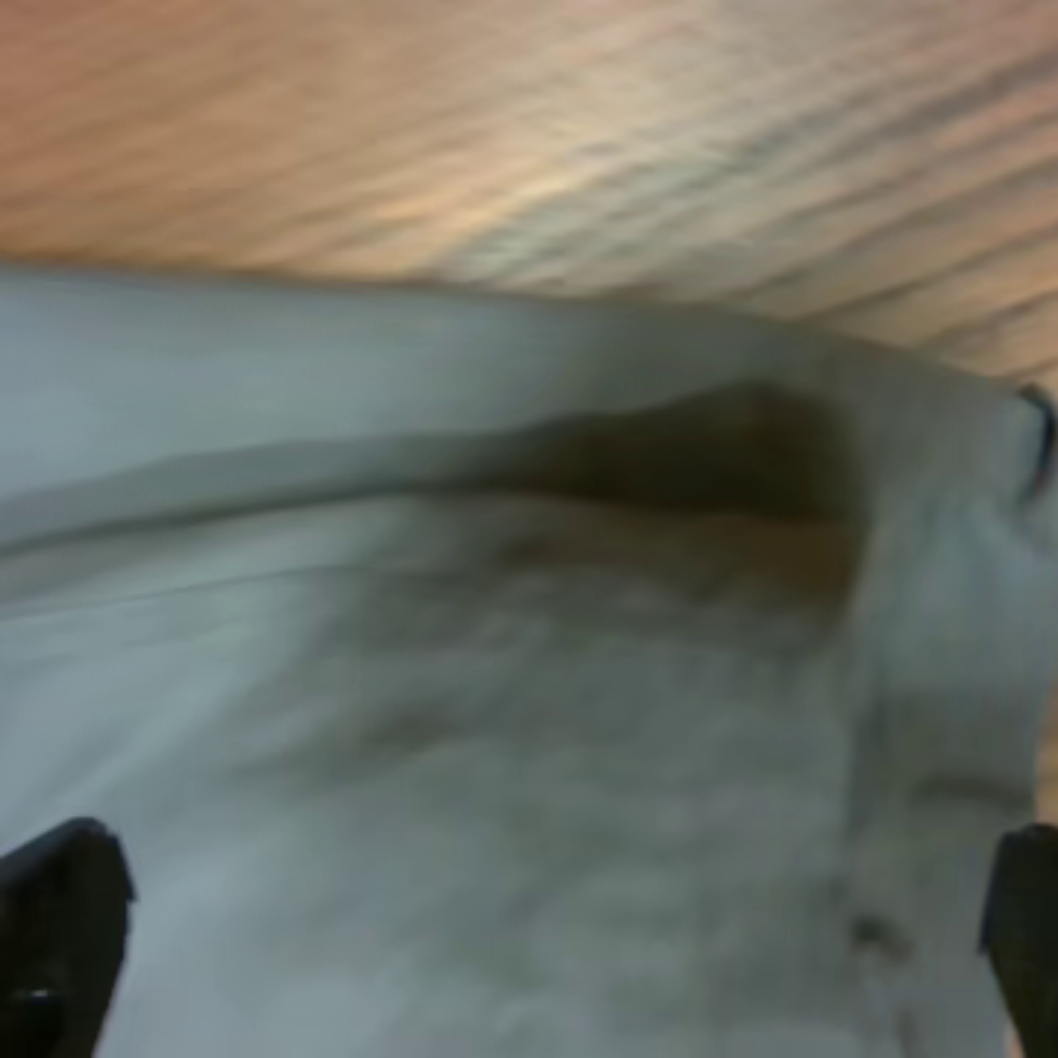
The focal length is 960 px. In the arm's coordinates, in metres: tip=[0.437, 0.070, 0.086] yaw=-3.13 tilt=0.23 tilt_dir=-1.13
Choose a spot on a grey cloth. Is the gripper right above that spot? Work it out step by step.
Grey cloth: at (515, 615)
Spot straight below the gripper: (604, 610)
Error right in the picture ≈ -0.017 m
Error up in the picture ≈ -0.002 m
Picture right, in the arm's axes = (cos(yaw), sin(yaw)) = (cos(-3.13), sin(-3.13)) = (-1.000, -0.012)
Picture up, in the arm's axes = (-sin(yaw), cos(yaw)) = (0.012, -1.000)
Move = error right × picture right + error up × picture up = -0.017 × (-1.000, -0.012) + (-0.002) × (0.012, -1.000) = (0.017, 0.002) m
Goal = tip + move = (0.437, 0.070) + (0.017, 0.002) = (0.454, 0.072) m
Distance to move = √(0.017² + 0.002²) = 0.017 m
Lined up (within 0.02 m)? 0.017 < 0.02, so yes
